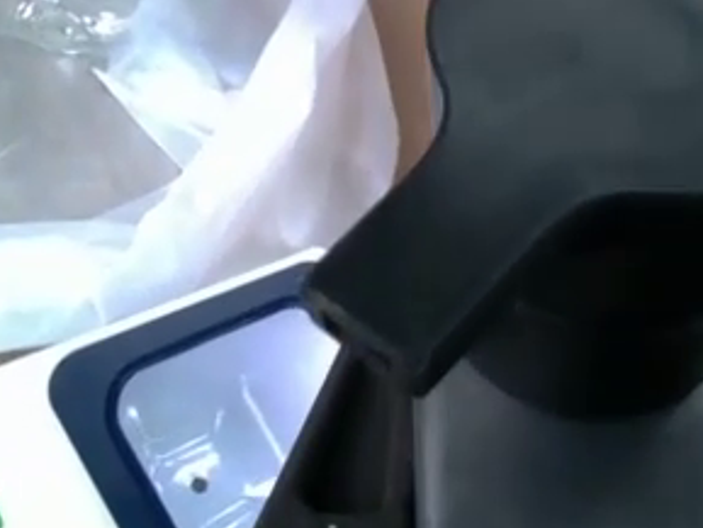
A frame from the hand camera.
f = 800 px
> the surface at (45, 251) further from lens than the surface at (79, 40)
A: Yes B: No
B
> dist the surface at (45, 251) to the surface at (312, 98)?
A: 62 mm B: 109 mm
B
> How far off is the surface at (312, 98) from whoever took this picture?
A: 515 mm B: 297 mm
B
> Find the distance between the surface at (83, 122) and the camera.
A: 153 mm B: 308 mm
B
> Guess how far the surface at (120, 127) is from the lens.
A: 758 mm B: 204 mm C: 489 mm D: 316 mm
D
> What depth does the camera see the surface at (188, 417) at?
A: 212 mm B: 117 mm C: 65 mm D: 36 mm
A
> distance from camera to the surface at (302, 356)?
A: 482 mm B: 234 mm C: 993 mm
B
